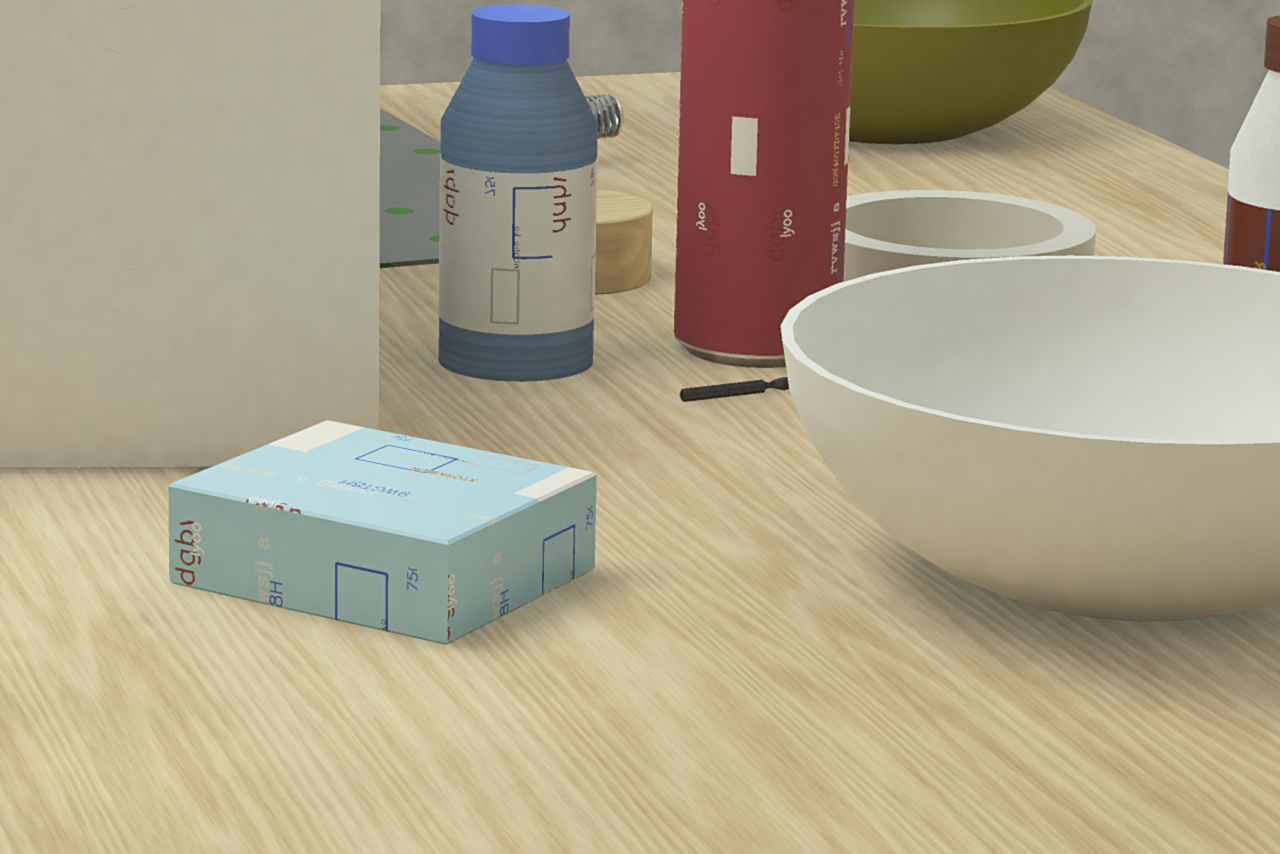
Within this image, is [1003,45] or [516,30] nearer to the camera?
[516,30]

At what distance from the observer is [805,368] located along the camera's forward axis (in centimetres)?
97.8

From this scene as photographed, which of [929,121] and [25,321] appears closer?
[25,321]

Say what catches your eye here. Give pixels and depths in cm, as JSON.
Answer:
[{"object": "box", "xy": [383, 530], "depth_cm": 95.7}]

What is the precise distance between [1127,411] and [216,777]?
0.328m

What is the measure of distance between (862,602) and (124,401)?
225mm

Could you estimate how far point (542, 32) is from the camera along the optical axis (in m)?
1.167

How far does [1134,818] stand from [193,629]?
247 millimetres

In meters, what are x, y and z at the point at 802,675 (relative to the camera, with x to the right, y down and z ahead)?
(0.039, 0.060, 0.941)

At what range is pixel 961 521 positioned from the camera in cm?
95.0

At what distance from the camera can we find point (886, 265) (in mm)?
1260

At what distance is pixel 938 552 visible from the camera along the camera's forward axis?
973 millimetres

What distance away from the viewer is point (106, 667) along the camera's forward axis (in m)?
0.935

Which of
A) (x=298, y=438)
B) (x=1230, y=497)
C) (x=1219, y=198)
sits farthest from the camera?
(x=1219, y=198)

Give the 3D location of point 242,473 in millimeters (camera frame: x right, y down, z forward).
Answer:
(-102, 12, 998)

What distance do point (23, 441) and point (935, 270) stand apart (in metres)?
0.259

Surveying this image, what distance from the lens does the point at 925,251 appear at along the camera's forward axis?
1259mm

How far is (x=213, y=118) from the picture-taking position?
3.481 ft
